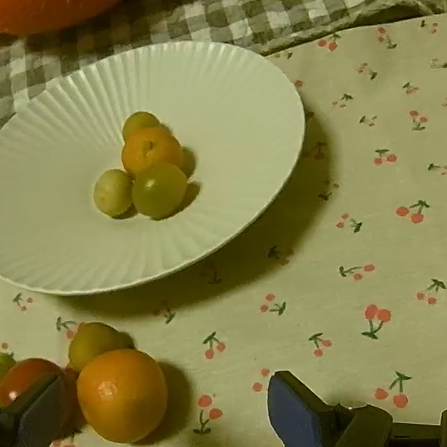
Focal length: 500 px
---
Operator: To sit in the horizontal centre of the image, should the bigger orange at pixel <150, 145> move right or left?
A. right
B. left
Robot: A.
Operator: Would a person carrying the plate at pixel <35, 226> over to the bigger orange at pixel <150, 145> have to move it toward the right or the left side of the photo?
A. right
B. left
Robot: A.
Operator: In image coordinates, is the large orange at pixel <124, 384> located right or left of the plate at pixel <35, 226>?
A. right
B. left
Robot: A.
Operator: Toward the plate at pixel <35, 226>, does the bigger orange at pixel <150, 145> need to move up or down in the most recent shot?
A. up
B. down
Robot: B.
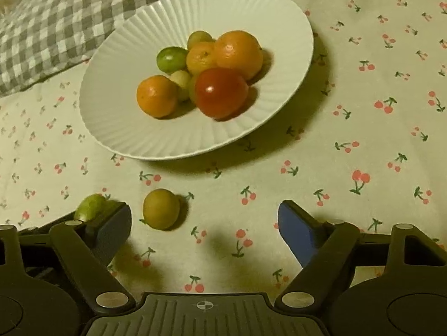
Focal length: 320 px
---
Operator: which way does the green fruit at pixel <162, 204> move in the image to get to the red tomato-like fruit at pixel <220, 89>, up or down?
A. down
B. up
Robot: B.
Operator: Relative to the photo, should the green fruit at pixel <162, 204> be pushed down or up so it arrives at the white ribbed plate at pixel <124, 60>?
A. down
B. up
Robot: B.
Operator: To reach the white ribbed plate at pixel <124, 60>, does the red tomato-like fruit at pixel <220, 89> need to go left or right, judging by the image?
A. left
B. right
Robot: A.
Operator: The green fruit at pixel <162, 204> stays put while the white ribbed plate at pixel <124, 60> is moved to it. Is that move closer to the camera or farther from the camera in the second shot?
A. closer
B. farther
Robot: A.
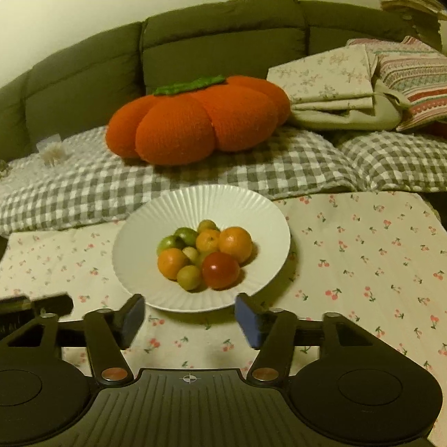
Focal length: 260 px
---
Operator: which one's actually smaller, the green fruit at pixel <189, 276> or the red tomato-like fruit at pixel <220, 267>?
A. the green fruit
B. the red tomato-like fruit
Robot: A.
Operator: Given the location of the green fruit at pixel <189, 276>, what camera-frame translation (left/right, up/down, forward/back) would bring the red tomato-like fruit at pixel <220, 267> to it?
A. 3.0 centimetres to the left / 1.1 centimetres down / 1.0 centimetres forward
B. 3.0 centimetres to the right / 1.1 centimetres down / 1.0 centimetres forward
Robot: A.
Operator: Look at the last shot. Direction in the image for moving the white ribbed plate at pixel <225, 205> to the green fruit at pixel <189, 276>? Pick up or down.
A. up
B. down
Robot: B.
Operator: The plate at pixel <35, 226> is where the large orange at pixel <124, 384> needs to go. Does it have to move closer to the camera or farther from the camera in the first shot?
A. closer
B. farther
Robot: B.
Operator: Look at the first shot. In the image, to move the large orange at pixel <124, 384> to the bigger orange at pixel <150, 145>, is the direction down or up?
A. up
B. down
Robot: A.
